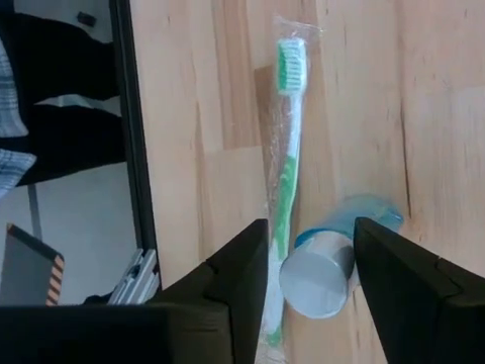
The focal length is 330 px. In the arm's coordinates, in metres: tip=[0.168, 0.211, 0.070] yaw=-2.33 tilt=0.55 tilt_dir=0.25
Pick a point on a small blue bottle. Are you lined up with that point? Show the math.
Small blue bottle: at (325, 265)
Where the gripper would land: (317, 236)
Error right in the image: about 0.006 m
Error up in the image: about -0.007 m
Image right, in the arm's axes = (cos(yaw), sin(yaw)) = (cos(-2.33), sin(-2.33)) = (-0.688, -0.725)
Image up, in the arm's axes = (-sin(yaw), cos(yaw)) = (0.725, -0.688)
Move = error right * image right + error up * image up = 0.006 * (-0.688, -0.725) + (-0.007) * (0.725, -0.688) = (-0.009, 0.000) m
Goal = tip + move = (0.168, 0.211) + (-0.009, 0.000) = (0.159, 0.211) m
Distance to move = sqrt((-0.009)^2 + 0.000^2) = 0.009 m
Lined up (within 0.02 m)? 0.009 < 0.02, so yes
